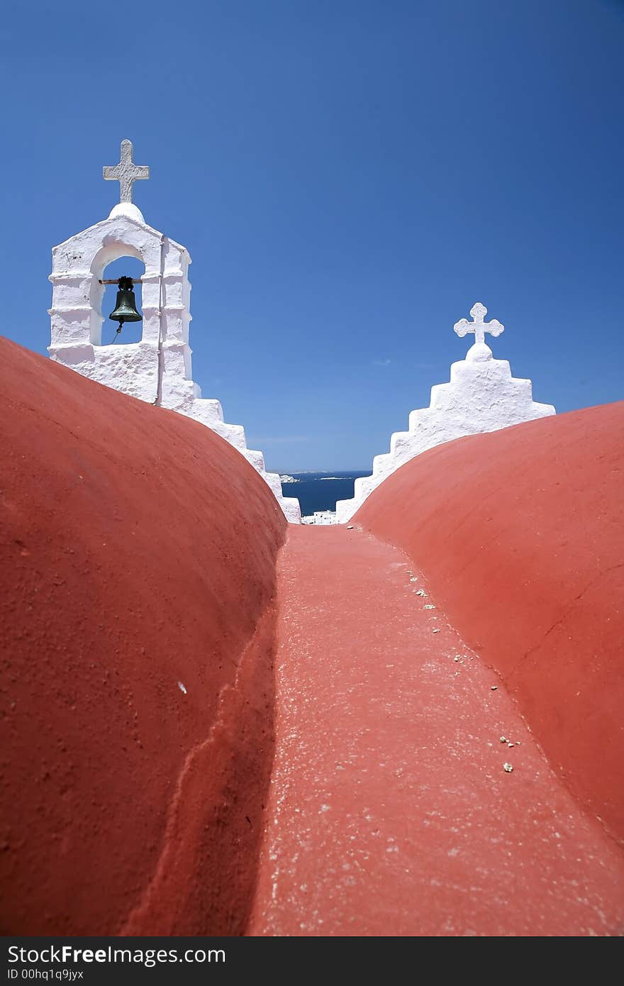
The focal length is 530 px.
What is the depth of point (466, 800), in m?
1.473
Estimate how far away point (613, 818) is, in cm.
141.3
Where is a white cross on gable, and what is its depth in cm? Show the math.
Location: (125, 172)
Endpoints: (123, 201), (127, 140)
Apparent size = √((127 - 123)² + (201 - 140)²) = 61 px
True size ≈ 49.1 cm
Depth = focal length × true size / apparent size = 530 × 49.1 / 61 = 426.6 cm
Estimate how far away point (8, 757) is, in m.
1.125
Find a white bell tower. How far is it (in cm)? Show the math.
Location: (161, 318)
Endpoints: (105, 169), (293, 522)
Apparent size = √((293 - 105)² + (522 - 169)²) = 400 px
True size ≈ 309.2 cm
Depth = focal length × true size / apparent size = 530 × 309.2 / 400 = 409.7 cm
